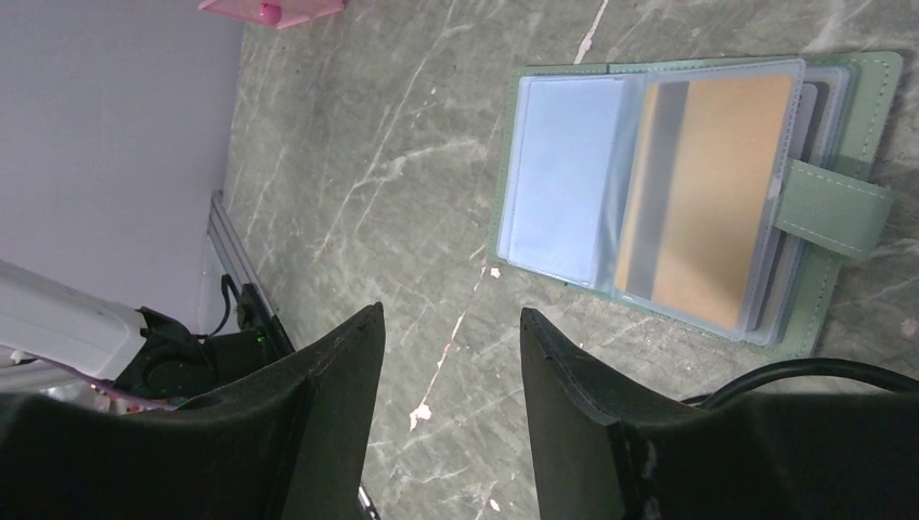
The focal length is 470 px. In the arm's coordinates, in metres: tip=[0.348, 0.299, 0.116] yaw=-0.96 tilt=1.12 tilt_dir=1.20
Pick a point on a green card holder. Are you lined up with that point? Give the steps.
Green card holder: pixel (833, 208)
Going straight down, the gripper lands at: (610, 296)
Error right in the image ≈ 0.081 m
Error up in the image ≈ 0.034 m
Image right, in the arm's axes = (cos(yaw), sin(yaw)) = (cos(-0.96), sin(-0.96)) = (0.574, -0.819)
Image up, in the arm's axes = (-sin(yaw), cos(yaw)) = (0.819, 0.574)
Move = error right × image right + error up × image up = 0.081 × (0.574, -0.819) + 0.034 × (0.819, 0.574) = (0.074, -0.047) m
Target = tip + move = (0.348, 0.299) + (0.074, -0.047) = (0.422, 0.252) m
Length of the move = √(0.074² + (-0.047)²) = 0.088 m
Lined up (within 0.02 m)? 0.088 ≥ 0.02, so no
